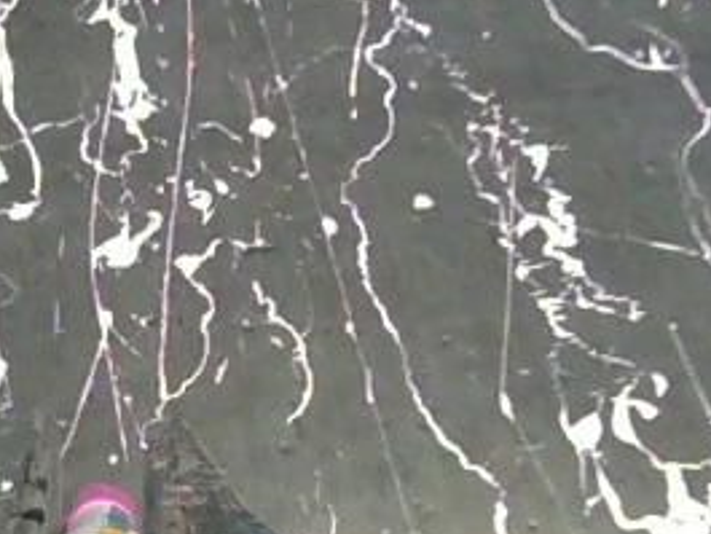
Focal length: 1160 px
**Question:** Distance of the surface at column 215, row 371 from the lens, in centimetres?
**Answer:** 29.0cm.

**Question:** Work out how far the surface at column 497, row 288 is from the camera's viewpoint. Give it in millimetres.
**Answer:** Looks like 314mm.

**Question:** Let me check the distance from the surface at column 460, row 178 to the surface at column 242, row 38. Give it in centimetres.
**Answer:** The distance is about 7.6cm.

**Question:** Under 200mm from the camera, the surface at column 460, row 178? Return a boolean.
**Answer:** False

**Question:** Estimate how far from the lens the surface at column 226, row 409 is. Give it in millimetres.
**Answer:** It's roughly 285mm from the lens.

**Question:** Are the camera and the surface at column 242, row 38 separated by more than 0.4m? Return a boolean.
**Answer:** False

